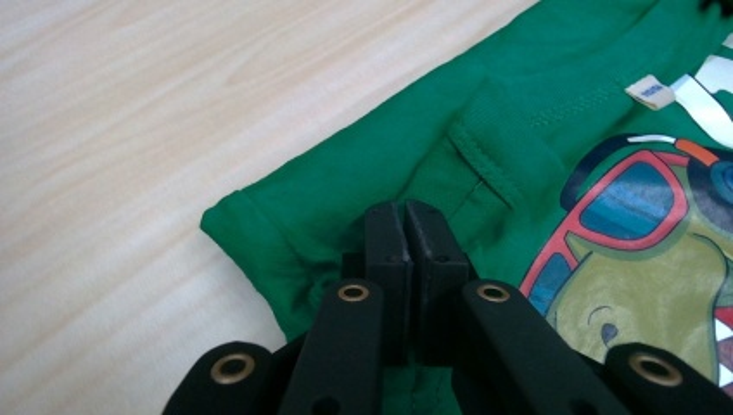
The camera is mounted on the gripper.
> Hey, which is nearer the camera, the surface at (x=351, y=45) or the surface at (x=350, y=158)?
surface at (x=350, y=158)
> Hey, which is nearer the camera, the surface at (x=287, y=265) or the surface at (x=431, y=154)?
surface at (x=287, y=265)
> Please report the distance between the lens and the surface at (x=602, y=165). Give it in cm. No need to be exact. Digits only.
11
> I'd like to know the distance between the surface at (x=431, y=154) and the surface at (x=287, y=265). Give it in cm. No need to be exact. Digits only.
5
